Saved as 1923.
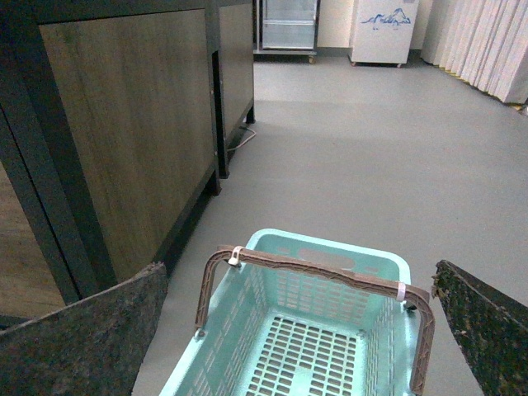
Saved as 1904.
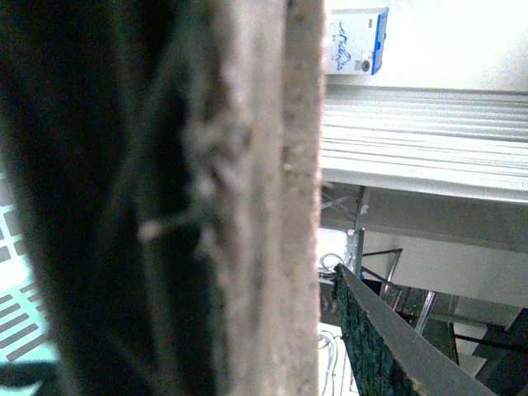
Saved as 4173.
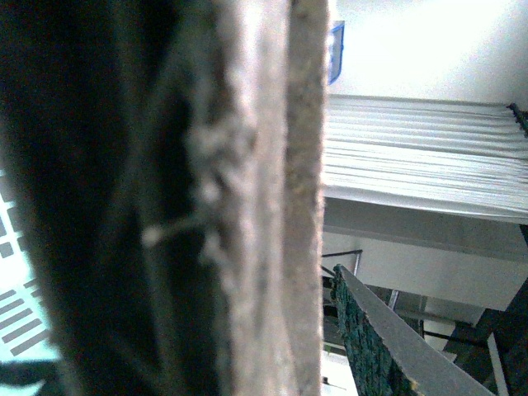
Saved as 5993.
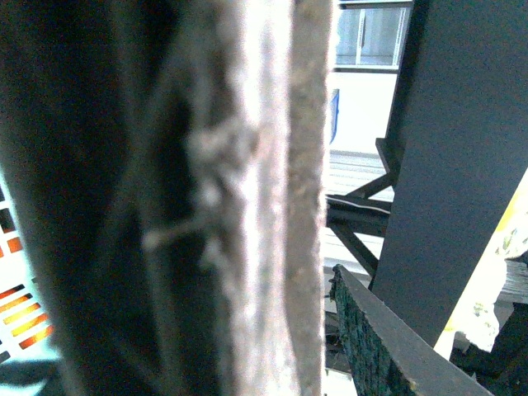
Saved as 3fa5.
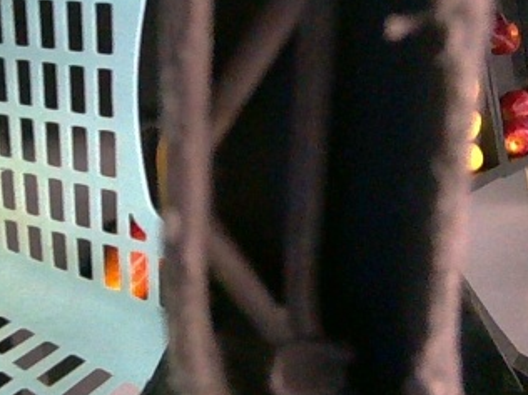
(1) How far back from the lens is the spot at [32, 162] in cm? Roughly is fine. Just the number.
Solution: 30
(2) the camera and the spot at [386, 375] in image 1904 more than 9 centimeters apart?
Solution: No.
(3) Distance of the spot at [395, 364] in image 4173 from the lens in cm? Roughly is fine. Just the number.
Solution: 7
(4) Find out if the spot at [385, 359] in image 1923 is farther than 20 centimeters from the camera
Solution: Yes.
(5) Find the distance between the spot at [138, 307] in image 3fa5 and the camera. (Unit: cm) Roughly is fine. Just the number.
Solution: 30
